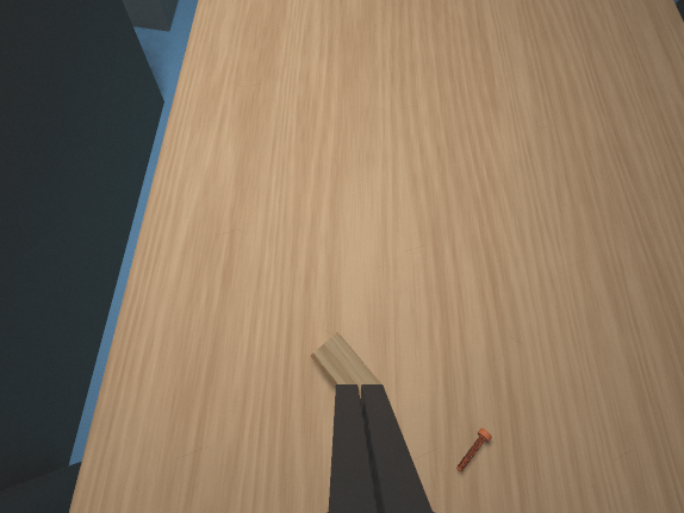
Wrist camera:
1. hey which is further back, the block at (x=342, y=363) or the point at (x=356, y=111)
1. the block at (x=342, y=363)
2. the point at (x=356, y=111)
2
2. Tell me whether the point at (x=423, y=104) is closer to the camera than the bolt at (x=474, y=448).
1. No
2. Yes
1
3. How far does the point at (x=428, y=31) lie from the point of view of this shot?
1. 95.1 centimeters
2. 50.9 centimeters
2
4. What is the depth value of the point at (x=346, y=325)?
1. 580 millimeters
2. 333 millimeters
2
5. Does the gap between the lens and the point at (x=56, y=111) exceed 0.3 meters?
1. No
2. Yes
2
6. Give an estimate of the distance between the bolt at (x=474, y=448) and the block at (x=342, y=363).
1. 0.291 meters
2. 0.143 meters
2
